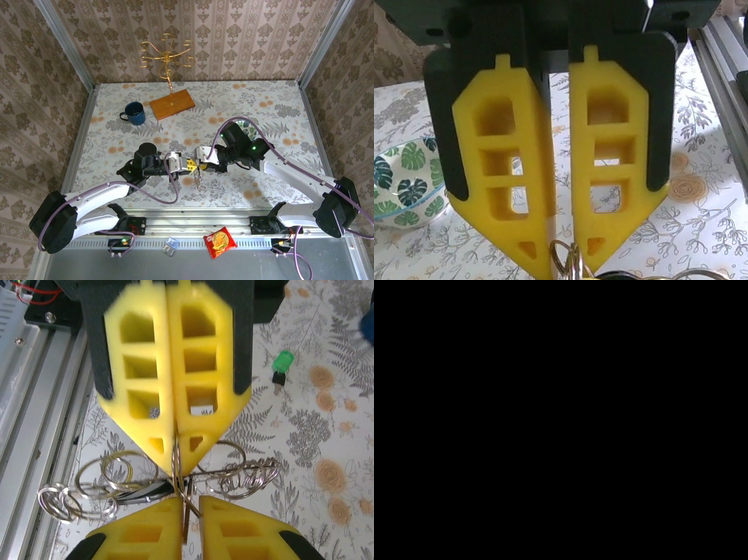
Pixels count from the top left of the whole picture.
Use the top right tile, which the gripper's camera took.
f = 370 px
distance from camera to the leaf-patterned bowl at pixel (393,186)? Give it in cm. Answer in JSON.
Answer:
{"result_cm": 42.2}
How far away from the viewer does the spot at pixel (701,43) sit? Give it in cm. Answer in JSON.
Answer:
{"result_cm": 58.2}
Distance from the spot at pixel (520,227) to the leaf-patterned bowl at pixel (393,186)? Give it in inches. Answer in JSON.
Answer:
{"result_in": 14.6}
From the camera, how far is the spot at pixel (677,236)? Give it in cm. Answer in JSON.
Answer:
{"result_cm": 30.7}
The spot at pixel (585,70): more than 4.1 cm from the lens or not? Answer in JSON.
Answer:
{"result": true}
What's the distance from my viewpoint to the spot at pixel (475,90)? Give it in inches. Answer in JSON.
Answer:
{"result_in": 3.7}
